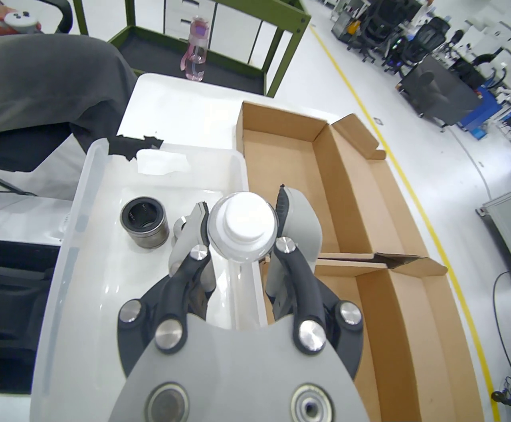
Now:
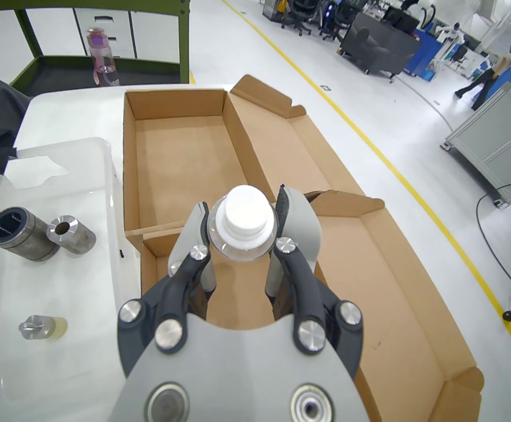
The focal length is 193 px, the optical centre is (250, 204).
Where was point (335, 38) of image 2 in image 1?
[397, 72]
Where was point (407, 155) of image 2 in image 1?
[443, 211]
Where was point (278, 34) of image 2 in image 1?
[342, 55]
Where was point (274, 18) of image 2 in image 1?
[342, 38]
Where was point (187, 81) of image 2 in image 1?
[273, 94]
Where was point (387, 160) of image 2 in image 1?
[423, 210]
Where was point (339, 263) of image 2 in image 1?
[413, 324]
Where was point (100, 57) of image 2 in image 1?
[195, 46]
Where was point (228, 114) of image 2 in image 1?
[322, 145]
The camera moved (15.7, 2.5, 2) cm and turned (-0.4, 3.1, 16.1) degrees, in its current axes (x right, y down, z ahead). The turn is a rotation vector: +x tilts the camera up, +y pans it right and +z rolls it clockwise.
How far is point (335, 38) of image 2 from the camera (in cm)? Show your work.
Match in image 1: (397, 72)
Lens distortion: too large to triangulate
Estimated depth ≈ 357.4 cm
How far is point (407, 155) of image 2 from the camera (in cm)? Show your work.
Match in image 1: (443, 211)
Lens distortion: too large to triangulate
Estimated depth ≈ 176.9 cm
